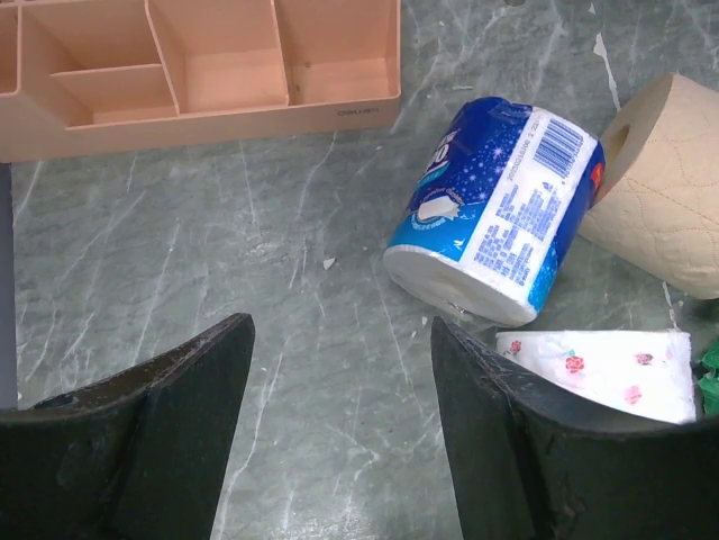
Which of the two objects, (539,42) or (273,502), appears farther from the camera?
(539,42)

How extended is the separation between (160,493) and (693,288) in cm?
34.0

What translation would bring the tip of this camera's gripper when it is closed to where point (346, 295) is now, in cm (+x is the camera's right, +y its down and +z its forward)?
(-1.0, -0.2, 18.9)

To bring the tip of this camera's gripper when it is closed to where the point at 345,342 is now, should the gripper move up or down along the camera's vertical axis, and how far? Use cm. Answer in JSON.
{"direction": "down", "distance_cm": 3.4}

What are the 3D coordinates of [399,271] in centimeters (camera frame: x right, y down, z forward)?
(2.8, -0.1, 29.9)

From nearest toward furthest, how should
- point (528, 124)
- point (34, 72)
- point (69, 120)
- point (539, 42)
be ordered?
point (528, 124) → point (34, 72) → point (69, 120) → point (539, 42)

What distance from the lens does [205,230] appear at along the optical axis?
0.35 meters

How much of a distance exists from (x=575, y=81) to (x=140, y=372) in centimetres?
40.2

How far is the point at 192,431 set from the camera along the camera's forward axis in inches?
3.86

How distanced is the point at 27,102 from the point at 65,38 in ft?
0.18

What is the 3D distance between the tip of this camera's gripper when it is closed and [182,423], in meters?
0.07

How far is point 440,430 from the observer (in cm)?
32.4

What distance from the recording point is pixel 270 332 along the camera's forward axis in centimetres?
33.4

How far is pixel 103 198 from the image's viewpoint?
0.35 meters

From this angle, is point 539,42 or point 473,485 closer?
point 473,485

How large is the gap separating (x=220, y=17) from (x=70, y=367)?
278 mm

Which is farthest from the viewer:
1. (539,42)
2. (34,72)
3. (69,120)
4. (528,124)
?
(539,42)

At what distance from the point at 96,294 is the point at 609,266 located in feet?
1.31

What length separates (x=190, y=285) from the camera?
0.34 meters

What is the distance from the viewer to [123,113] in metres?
0.35

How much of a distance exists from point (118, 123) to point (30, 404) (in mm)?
218

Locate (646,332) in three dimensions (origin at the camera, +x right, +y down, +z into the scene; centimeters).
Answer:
(15.4, 3.2, 23.3)

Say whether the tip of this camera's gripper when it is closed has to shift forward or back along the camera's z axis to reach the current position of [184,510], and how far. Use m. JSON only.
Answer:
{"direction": "back", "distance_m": 0.055}

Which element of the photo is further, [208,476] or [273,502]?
[273,502]

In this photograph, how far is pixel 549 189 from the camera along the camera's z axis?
244 mm

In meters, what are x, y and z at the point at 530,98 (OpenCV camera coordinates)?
(0.144, -0.146, 0.365)

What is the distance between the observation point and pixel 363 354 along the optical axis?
0.33 meters
